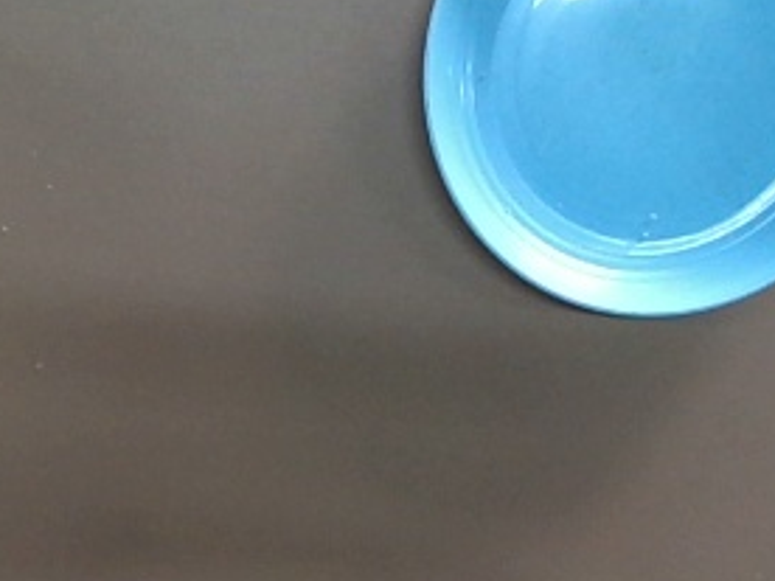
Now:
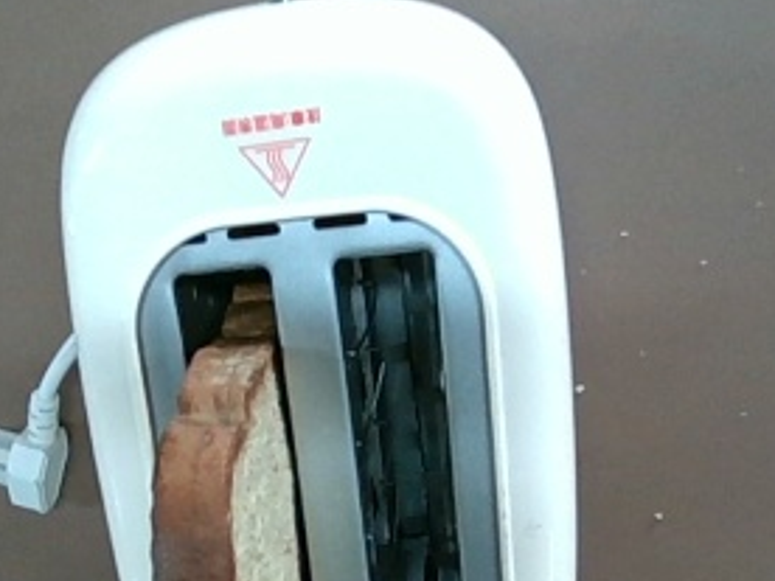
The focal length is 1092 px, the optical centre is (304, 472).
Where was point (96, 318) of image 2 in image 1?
out of view
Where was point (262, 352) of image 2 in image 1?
out of view
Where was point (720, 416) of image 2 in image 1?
[19, 365]
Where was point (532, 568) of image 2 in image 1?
out of view
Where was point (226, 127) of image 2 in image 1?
out of view
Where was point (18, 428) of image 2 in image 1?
out of view
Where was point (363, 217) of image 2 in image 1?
out of view
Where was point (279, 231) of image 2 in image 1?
out of view
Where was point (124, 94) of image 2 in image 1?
out of view
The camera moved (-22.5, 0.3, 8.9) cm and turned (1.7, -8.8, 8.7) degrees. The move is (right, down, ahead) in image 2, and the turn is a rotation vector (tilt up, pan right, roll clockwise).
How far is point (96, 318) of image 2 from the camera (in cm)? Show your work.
In image 1: out of view, so can't triangulate
Estimated depth: about 28.2 cm
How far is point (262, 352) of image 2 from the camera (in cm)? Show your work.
In image 1: out of view, so can't triangulate
Estimated depth: about 27.7 cm
